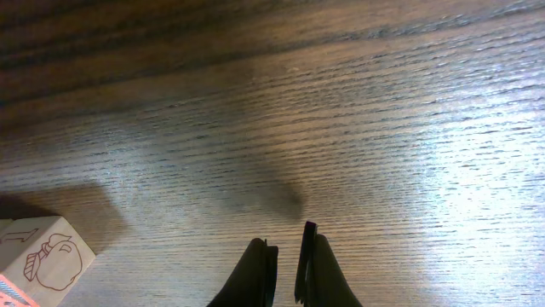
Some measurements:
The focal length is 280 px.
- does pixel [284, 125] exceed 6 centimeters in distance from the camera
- Yes
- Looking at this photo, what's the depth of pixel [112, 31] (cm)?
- 7.9 centimeters
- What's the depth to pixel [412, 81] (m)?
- 0.074 meters
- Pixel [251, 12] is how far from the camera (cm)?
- 7.1 centimeters
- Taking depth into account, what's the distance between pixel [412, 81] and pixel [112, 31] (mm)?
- 85 millimeters
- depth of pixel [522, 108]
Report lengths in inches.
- 2.9 inches
